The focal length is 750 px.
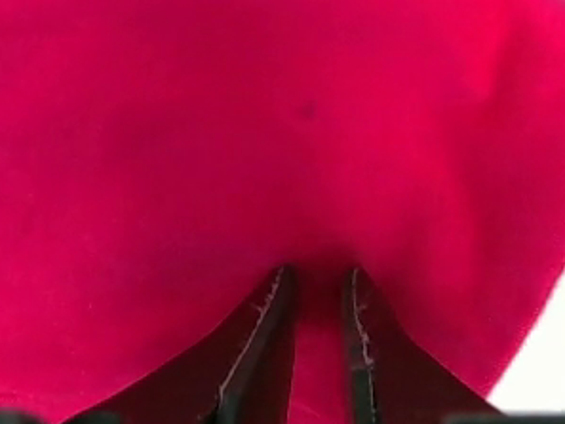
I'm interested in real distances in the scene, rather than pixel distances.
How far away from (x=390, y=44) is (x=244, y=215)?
41 mm

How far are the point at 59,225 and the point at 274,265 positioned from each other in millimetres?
40

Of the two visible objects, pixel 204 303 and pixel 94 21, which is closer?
pixel 94 21

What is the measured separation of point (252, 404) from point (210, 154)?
0.055 m

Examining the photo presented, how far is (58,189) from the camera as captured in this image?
0.447 ft

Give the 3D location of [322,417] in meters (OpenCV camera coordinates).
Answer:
(0.009, 0.045, 0.162)

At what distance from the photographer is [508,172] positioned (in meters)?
0.136

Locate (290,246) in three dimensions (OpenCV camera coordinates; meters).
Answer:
(0.002, 0.006, 0.143)

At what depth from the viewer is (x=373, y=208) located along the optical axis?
0.139 m

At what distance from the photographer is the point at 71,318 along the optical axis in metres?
0.148

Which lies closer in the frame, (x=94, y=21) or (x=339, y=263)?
(x=94, y=21)

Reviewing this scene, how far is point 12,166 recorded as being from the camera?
13.4 centimetres

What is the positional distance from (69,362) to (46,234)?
0.093ft

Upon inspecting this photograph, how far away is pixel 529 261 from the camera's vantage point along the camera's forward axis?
14.4cm

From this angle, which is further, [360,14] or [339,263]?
[339,263]

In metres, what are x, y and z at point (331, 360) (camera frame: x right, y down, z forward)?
(0.011, 0.031, 0.155)

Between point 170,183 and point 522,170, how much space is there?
65mm

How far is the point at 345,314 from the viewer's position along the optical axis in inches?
4.67

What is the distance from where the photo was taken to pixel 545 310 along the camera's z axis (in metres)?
0.156

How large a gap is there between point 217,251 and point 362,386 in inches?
2.40

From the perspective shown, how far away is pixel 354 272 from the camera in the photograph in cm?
13.9
